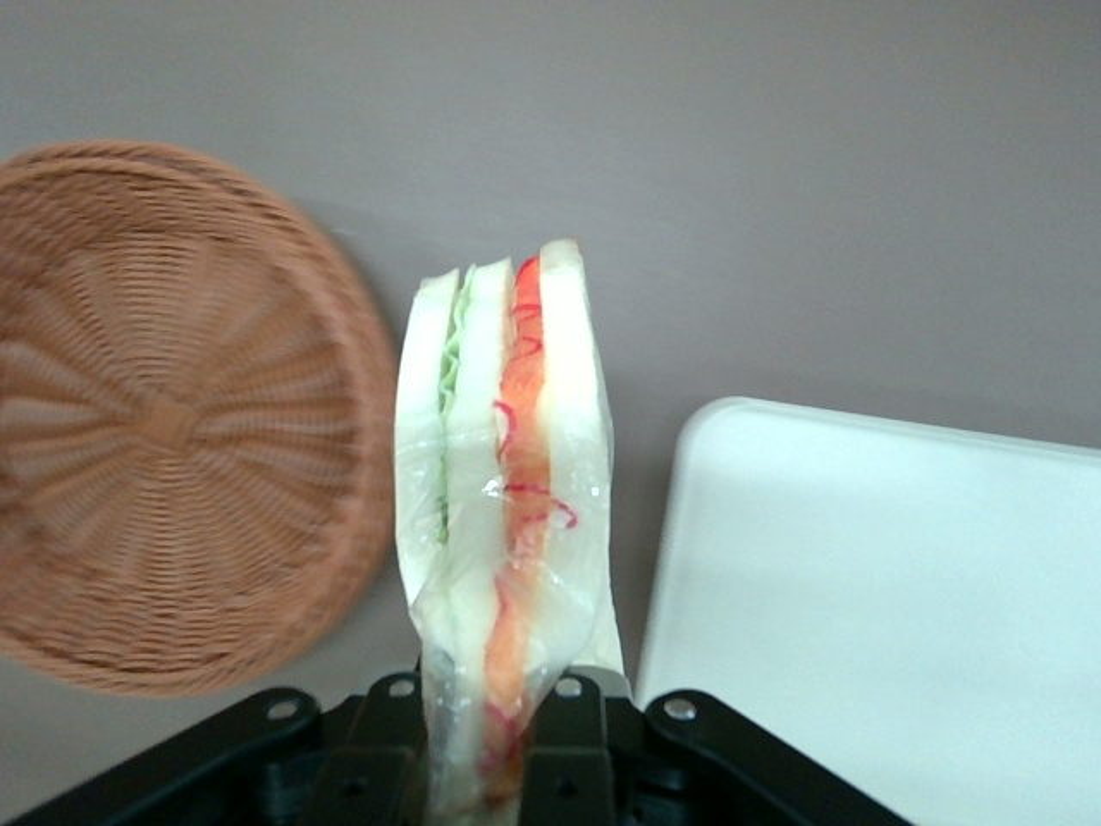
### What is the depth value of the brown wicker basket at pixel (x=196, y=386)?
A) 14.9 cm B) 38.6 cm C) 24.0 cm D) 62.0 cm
B)

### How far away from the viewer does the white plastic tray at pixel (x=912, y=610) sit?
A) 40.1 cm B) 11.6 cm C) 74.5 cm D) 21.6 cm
A)

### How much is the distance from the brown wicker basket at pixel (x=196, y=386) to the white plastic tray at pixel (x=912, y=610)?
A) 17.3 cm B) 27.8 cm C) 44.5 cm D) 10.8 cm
C)

